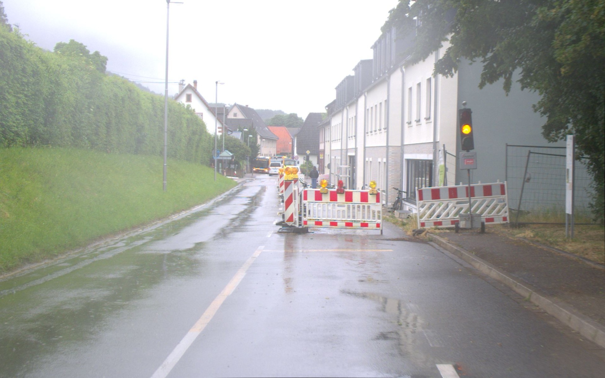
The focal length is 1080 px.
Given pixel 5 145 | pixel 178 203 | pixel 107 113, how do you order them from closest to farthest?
pixel 5 145 < pixel 178 203 < pixel 107 113

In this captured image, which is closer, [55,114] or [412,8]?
[412,8]

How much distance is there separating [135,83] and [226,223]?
27528 mm

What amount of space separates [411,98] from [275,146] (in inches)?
846

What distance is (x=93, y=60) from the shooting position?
41.6 m

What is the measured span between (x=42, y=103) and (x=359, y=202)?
1220 cm

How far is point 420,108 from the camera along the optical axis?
40.9 m

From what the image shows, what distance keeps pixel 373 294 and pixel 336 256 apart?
149cm

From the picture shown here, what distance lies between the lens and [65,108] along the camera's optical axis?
36022 mm

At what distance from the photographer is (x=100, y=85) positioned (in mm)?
44017

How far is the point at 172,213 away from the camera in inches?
1367

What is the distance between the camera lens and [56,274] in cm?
1940

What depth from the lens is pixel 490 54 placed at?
26.9 metres

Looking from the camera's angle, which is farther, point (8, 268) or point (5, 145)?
point (5, 145)

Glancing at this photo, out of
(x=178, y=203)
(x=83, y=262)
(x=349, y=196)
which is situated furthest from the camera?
(x=178, y=203)

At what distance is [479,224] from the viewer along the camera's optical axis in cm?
2335

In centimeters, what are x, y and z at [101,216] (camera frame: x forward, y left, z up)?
(2545, 469, -74)

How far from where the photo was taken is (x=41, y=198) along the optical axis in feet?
74.9

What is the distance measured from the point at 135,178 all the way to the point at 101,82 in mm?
9329

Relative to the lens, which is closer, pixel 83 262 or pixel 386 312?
pixel 83 262

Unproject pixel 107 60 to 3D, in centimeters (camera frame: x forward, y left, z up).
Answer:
(4426, 790, 506)

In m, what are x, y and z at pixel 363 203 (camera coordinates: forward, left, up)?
(26.16, -1.53, -0.44)

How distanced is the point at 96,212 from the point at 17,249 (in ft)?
28.1
